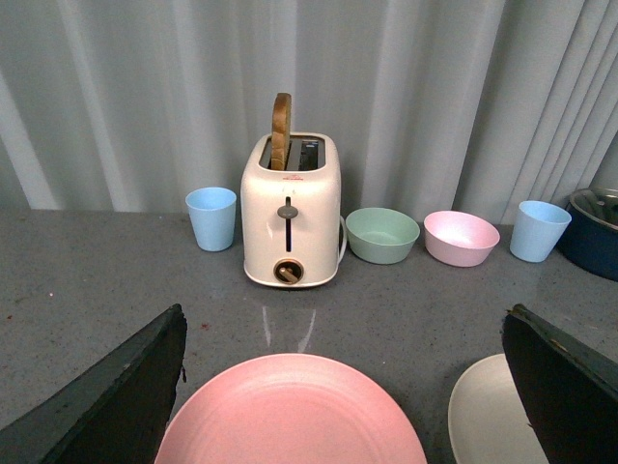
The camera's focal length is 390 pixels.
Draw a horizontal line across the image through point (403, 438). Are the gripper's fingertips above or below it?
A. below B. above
B
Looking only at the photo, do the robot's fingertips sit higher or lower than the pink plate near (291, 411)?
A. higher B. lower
A
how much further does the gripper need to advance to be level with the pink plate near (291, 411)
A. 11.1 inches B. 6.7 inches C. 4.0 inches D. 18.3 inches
B
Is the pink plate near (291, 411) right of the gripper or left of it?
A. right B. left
B
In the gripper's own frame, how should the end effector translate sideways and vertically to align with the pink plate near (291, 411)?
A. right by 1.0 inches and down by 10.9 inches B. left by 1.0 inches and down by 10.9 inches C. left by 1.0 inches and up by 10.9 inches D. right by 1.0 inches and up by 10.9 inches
B
